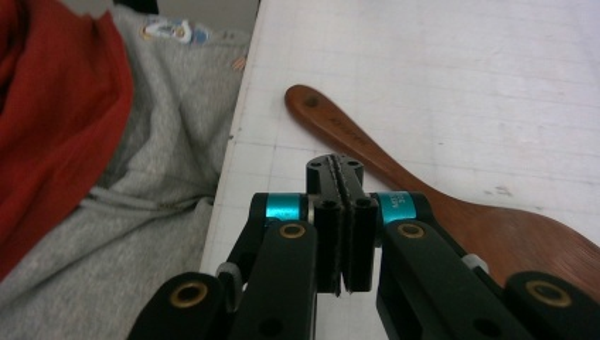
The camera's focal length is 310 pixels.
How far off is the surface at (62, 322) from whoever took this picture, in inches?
8.0 inches.

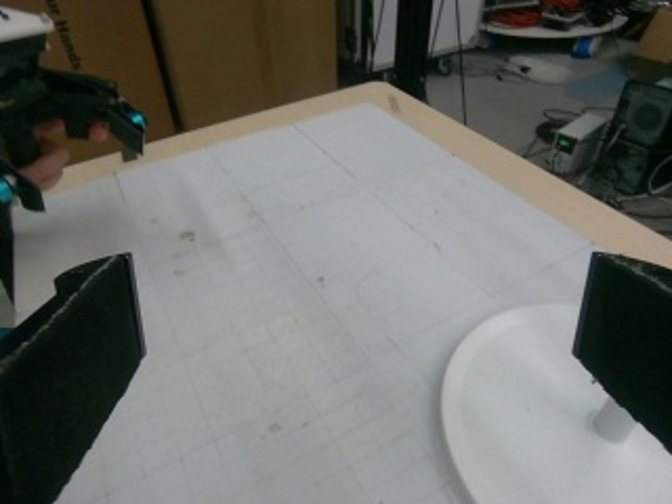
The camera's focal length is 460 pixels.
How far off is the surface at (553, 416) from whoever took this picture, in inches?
11.5 inches.

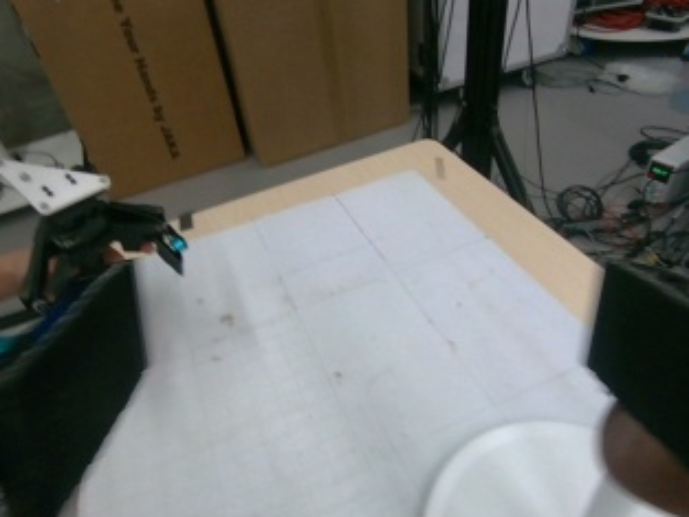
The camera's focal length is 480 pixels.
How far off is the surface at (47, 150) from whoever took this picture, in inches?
85.6 inches.

